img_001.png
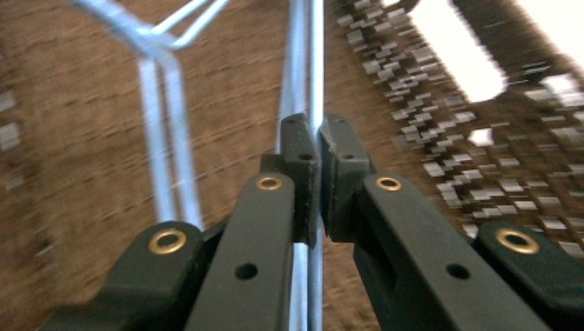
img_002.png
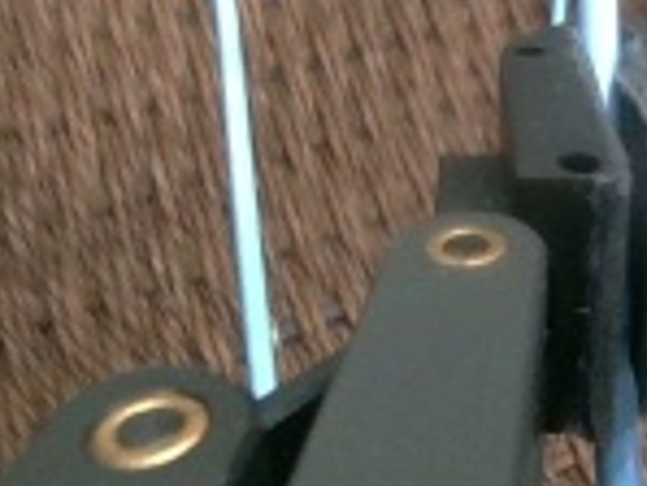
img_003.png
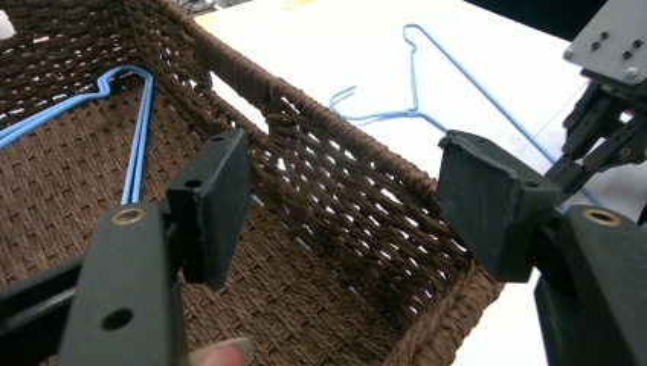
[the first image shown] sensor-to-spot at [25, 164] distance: 16.7 cm.
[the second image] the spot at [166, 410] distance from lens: 7.0 cm.
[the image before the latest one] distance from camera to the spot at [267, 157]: 24.9 cm.
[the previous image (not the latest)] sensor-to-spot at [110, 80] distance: 25.8 cm.
